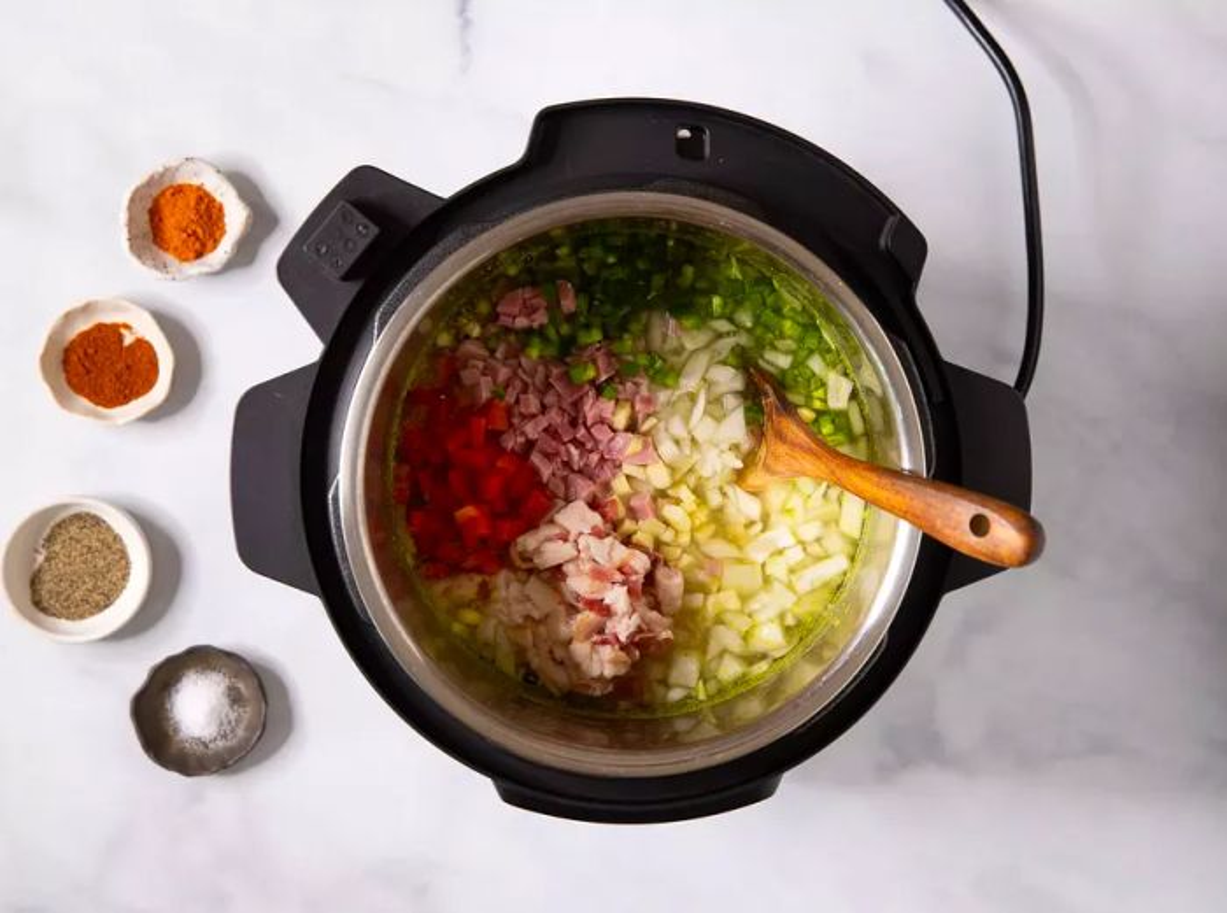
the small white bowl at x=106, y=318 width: 2.4 inches
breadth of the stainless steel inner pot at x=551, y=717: 9.2 inches
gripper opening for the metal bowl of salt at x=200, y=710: 2.3 inches
